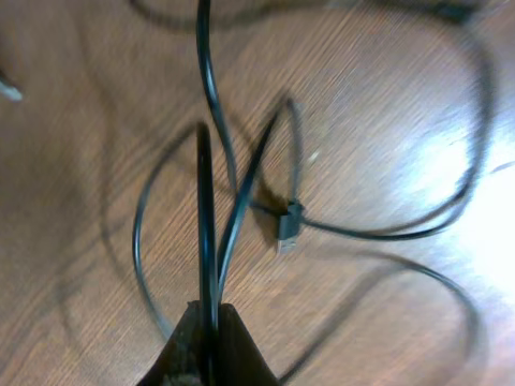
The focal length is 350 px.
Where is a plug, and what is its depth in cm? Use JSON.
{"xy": [291, 219], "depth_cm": 20.3}
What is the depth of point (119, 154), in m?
0.205
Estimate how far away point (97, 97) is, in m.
0.199
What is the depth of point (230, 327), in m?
0.075
